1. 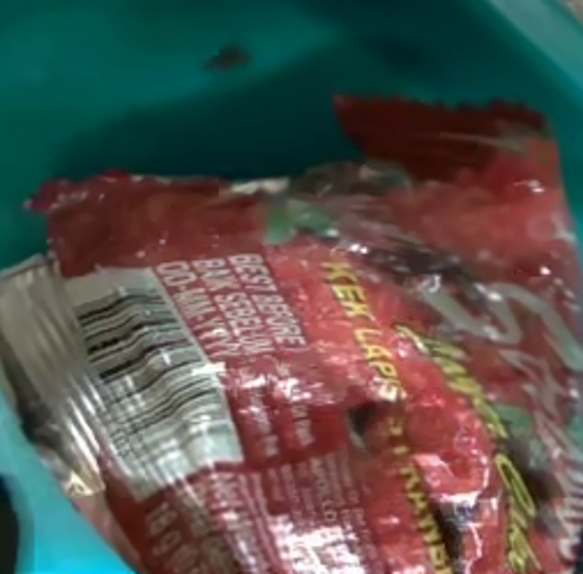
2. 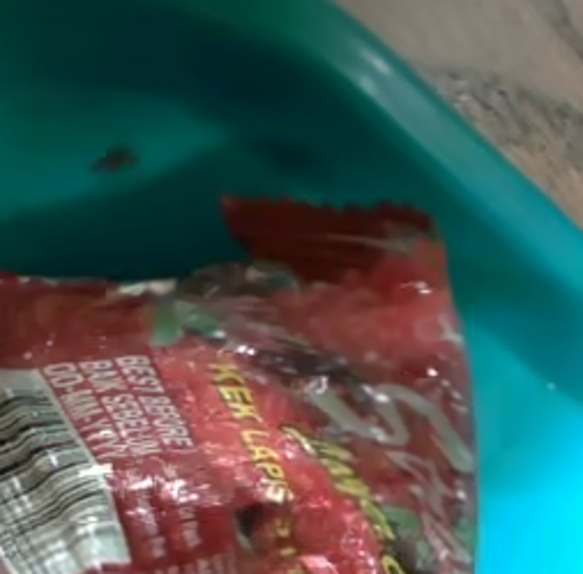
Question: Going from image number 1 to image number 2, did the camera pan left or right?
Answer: right

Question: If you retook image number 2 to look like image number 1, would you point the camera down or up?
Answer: down

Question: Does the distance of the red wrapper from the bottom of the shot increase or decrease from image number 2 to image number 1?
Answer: increase

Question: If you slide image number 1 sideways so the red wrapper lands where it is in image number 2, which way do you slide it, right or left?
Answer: left

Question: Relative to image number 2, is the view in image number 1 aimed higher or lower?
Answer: lower

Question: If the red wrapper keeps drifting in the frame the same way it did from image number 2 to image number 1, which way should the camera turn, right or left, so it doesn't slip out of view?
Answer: right

